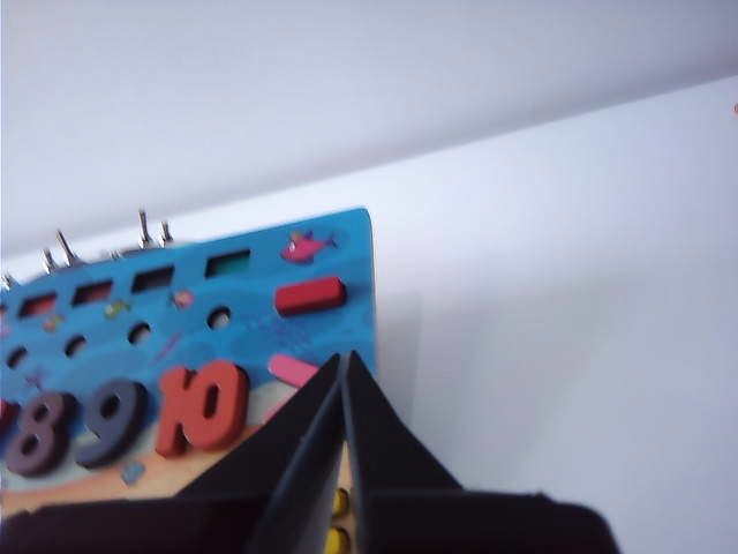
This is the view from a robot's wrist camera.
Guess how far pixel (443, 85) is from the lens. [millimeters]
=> 534mm.
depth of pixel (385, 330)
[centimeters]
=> 34.4cm.
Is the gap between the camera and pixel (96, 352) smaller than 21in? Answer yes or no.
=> Yes.
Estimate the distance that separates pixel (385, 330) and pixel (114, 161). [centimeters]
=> 42.1cm.
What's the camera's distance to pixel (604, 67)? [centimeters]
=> 51.4cm.
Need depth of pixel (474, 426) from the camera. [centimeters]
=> 26.4cm.
